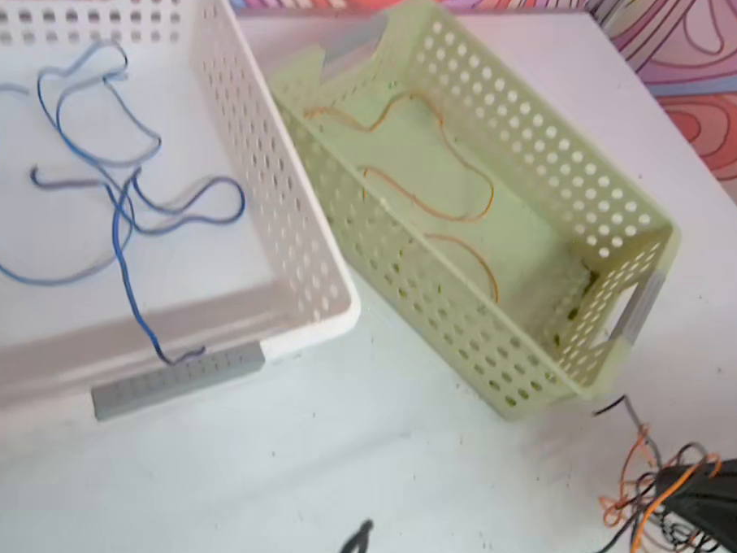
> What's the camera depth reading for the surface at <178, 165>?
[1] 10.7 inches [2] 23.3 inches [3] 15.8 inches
[3] 15.8 inches
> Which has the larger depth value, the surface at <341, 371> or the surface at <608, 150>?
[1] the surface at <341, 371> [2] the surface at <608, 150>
[2] the surface at <608, 150>
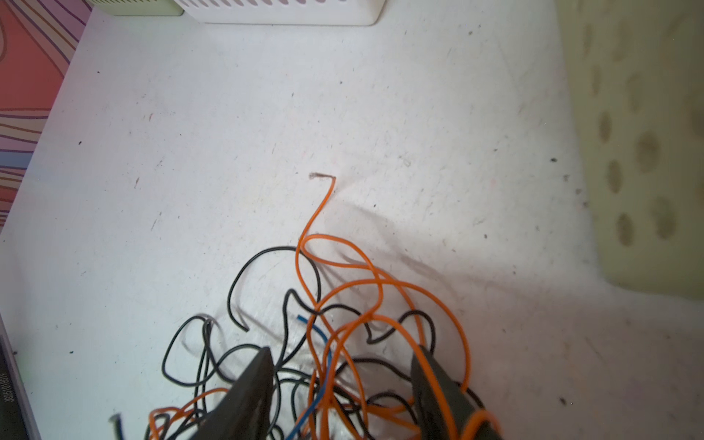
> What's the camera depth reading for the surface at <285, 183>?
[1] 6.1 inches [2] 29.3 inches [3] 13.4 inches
[1] 6.1 inches
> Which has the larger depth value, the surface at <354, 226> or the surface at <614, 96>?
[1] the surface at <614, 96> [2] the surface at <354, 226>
[2] the surface at <354, 226>
